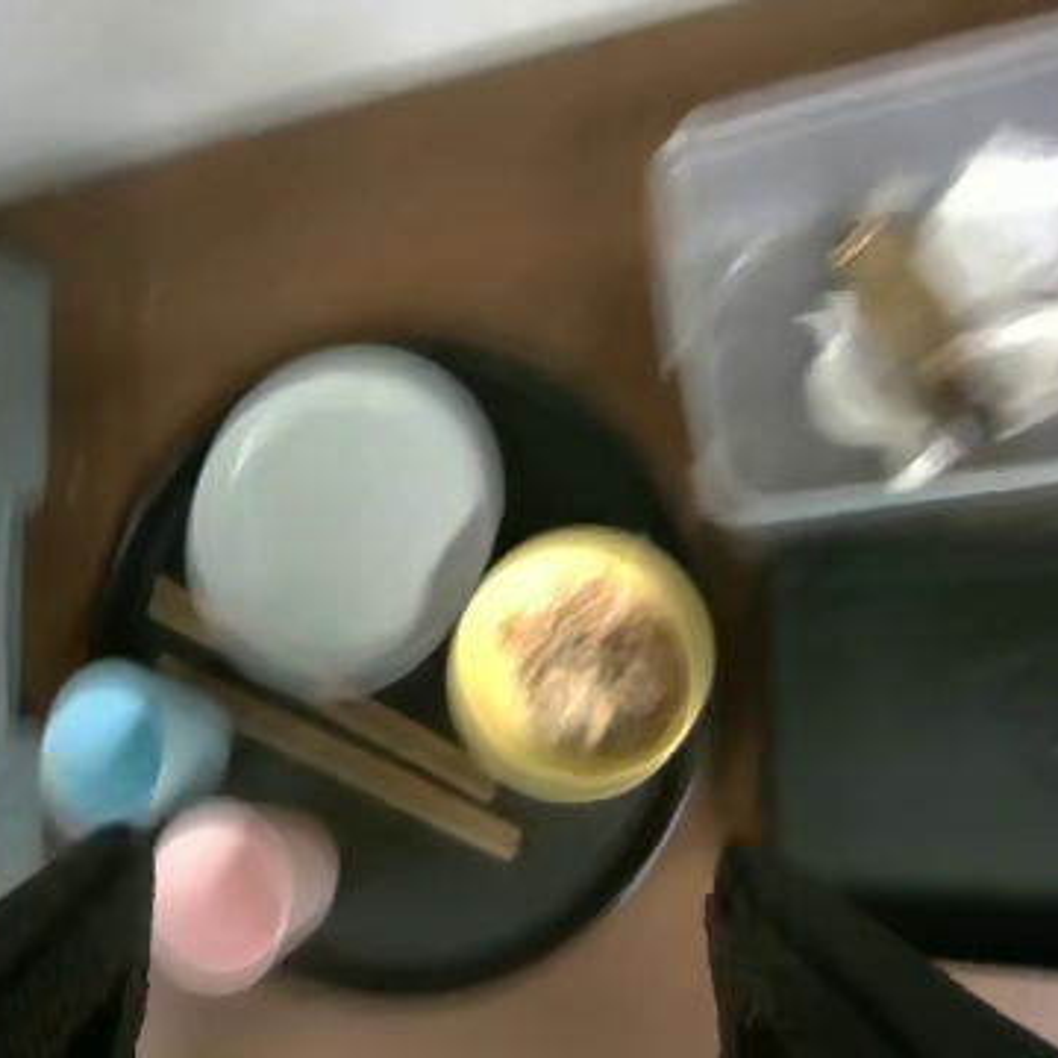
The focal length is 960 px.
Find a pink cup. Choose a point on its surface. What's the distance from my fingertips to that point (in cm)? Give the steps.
Where the fingertips would meet: at (421, 877), depth ≈ 9.5 cm
Pink cup: at (245, 856), depth ≈ 46.0 cm
Forward = object depth − fingertip depth = 46.0 − 9.5 = 36.5 cm
Right of the fingertips ≈ -8.6 cm
Down from the fingertips ≈ 12.4 cm
Distance = √(forward² + right² + down²) = √(36.5² + (-8.6)² + 12.4²) = 39.5 cm
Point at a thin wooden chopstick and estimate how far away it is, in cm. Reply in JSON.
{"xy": [271, 724], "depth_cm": 54.9}
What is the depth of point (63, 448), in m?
0.641
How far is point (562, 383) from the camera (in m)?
0.513
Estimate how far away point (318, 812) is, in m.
0.531
